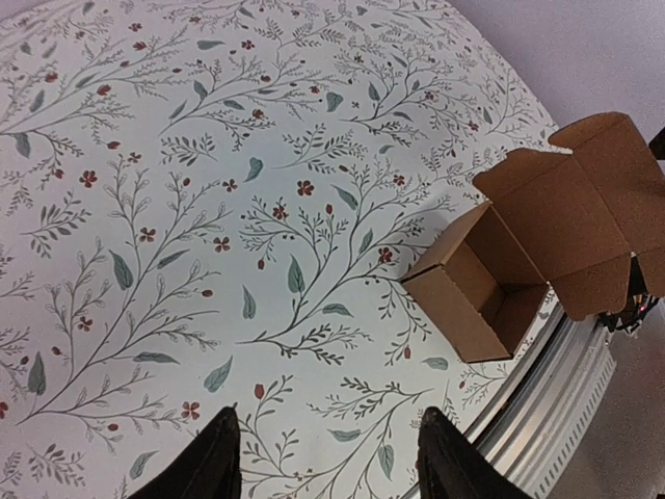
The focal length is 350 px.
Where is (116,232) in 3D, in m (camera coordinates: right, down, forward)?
(-0.172, -0.010, 0.251)

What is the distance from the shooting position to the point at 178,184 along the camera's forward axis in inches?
11.12

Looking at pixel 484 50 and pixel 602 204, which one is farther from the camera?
pixel 484 50

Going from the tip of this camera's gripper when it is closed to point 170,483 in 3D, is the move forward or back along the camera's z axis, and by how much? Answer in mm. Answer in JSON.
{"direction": "back", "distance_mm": 38}

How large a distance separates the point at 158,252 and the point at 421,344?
0.240 metres

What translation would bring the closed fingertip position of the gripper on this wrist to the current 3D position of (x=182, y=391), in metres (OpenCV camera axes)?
(-0.108, 0.055, 0.137)

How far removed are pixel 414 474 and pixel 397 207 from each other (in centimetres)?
25.6

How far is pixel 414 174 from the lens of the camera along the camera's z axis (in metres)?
0.374

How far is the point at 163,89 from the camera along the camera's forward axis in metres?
0.308

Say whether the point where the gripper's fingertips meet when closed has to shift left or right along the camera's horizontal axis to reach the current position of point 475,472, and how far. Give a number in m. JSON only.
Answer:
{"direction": "right", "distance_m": 0.030}

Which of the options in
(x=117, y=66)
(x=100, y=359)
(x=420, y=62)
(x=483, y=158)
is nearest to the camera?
(x=100, y=359)

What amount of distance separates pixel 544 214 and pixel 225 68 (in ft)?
1.149

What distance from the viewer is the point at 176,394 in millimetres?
228

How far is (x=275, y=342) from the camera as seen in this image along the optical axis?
267 millimetres

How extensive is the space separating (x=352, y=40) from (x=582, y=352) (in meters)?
0.529

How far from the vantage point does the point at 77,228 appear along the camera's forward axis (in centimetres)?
24.0

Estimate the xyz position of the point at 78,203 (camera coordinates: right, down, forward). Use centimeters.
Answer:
(-21.2, -3.5, 24.6)

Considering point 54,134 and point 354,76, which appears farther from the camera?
point 354,76

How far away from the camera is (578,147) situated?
0.207 meters

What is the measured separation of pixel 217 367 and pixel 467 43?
0.640 m

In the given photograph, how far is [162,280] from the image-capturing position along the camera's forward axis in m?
0.253

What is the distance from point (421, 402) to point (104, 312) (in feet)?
0.900

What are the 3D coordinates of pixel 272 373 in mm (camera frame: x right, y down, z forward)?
(-44, 99, 257)

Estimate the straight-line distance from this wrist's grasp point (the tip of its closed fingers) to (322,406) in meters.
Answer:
0.184

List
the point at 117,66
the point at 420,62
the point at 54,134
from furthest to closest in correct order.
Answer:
the point at 420,62, the point at 117,66, the point at 54,134

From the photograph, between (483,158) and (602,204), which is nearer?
(602,204)

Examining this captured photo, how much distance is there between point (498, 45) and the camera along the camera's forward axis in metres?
0.608
